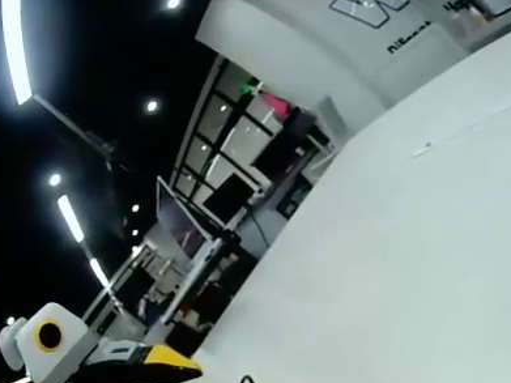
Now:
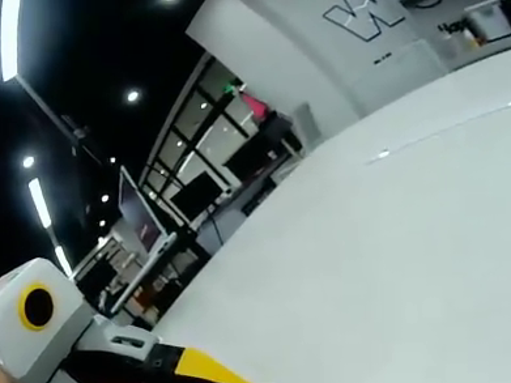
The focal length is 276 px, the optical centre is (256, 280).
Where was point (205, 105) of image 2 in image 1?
[225, 107]
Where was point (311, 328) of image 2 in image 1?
[385, 330]
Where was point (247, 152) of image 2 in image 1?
[274, 150]
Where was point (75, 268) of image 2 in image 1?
[111, 278]
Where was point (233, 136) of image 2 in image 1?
[257, 135]
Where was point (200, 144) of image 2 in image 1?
[225, 146]
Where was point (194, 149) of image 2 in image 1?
[219, 152]
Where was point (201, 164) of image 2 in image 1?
[229, 166]
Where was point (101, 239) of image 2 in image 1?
[135, 248]
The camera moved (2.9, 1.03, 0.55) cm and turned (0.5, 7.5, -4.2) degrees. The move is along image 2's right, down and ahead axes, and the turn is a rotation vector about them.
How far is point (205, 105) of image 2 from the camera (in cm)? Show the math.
In image 1: (225, 107)
Lens distortion: too large to triangulate
Depth: about 297.3 cm
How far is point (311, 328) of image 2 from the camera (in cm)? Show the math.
In image 1: (385, 330)
Lens distortion: too large to triangulate
Depth: about 19.5 cm
